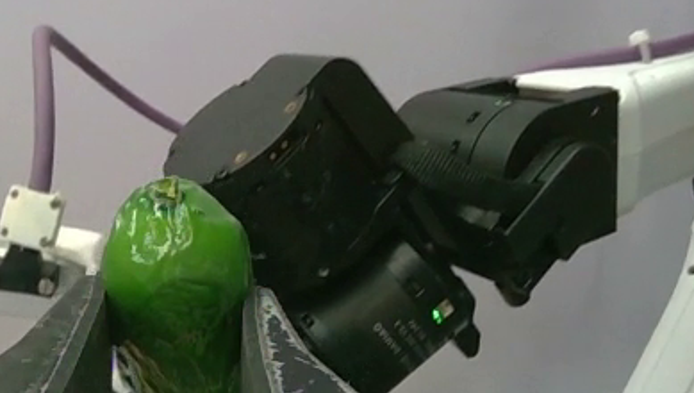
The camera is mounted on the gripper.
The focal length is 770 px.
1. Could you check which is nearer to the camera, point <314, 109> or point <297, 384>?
point <297, 384>
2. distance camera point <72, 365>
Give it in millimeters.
approximately 96 mm
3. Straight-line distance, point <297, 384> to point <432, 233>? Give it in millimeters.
approximately 189 mm
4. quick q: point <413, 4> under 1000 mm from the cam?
yep
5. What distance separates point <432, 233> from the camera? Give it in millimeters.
approximately 280 mm
